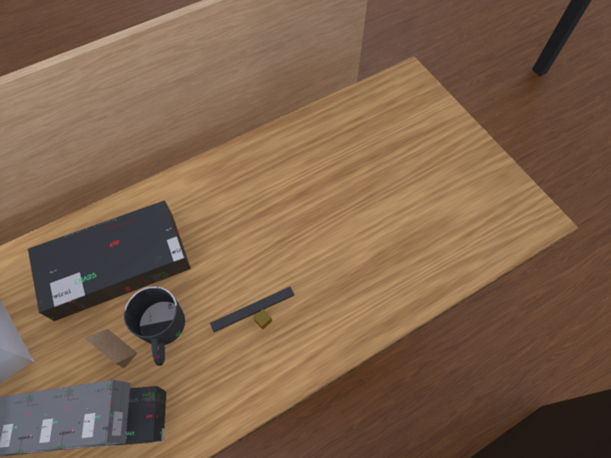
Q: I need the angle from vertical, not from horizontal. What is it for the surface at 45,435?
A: Approx. 71 deg
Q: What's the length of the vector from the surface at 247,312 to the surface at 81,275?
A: Approx. 28.2 centimeters
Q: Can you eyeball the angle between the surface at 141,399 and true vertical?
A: Approx. 90 deg
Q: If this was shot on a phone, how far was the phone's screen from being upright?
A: Approx. 63 deg
